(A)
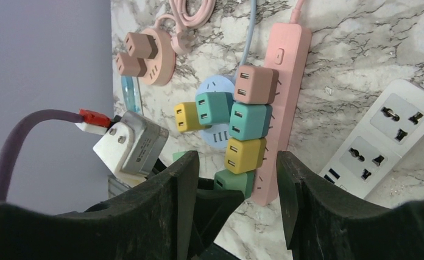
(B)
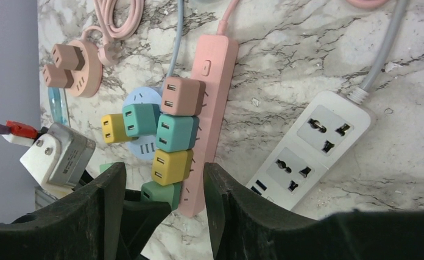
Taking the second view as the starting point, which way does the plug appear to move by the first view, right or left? right
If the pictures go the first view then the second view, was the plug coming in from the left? no
